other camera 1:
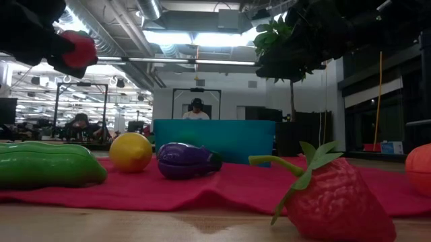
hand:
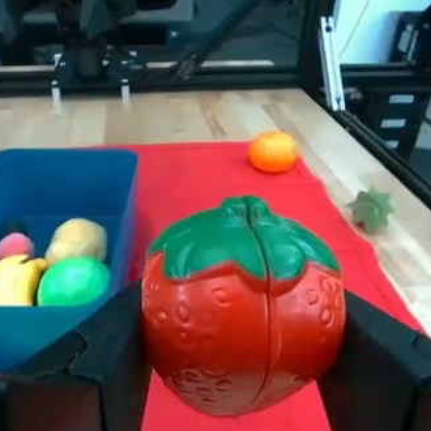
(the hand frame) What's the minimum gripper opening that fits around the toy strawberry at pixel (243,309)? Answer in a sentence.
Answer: I'd put it at 1.7 in.
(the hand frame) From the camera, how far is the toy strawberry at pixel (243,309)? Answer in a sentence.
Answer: The toy strawberry at pixel (243,309) sits about 2.9 in away.
